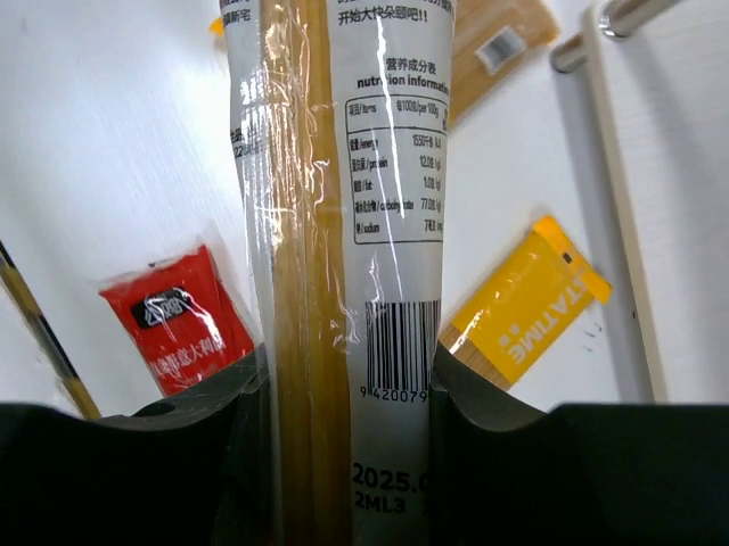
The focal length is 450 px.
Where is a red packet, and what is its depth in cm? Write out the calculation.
Position in the image: (177, 317)
Endpoints: (135, 343), (230, 298)
Size in the image = sqrt((230 - 135)^2 + (343 - 298)^2) = 105 px
True size: about 7.2 cm
Depth = focal length * true size / size in the image = 450 * 7.2 / 105 = 30.9 cm
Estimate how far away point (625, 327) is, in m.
0.420
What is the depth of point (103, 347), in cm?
33.9
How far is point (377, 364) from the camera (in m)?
0.089
